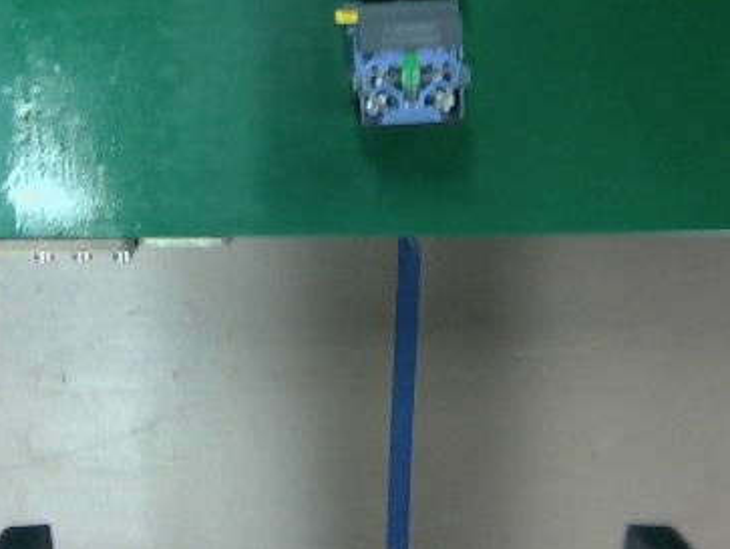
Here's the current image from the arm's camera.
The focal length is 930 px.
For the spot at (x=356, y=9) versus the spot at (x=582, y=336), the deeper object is the spot at (x=582, y=336).
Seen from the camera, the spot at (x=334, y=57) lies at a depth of 32.0cm.
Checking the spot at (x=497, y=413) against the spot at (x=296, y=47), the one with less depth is the spot at (x=296, y=47).
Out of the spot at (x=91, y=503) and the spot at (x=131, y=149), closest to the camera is the spot at (x=131, y=149).
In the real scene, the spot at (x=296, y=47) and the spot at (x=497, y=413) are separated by 19.8cm, point to point.
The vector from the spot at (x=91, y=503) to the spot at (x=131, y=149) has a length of 18.5cm.
